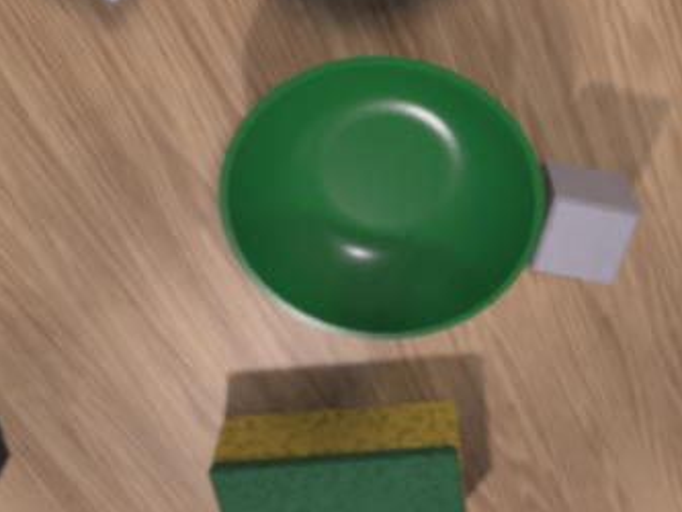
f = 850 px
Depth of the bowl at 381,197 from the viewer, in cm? roughly 32.3 centimeters
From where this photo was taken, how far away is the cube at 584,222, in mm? roughly 291 millimeters
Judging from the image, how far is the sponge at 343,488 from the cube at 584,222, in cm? roughly 15.6 centimeters
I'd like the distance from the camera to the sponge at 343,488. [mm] roughly 365 millimeters
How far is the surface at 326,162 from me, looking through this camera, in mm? roughly 317 millimeters
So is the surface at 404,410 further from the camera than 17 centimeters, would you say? yes
